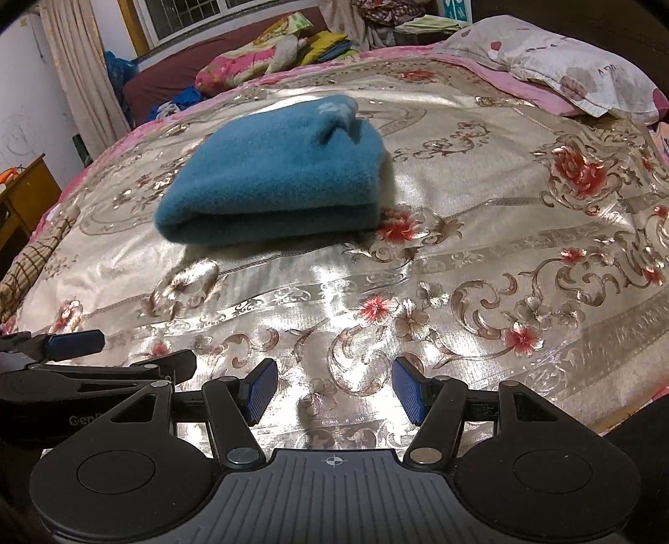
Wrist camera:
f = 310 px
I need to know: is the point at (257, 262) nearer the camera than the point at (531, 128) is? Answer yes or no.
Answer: yes
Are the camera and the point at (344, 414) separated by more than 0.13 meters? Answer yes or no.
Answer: yes
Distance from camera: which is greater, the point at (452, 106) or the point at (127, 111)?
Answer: the point at (127, 111)
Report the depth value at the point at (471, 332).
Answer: 0.186 meters
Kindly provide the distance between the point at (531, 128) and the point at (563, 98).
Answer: 0.163 meters
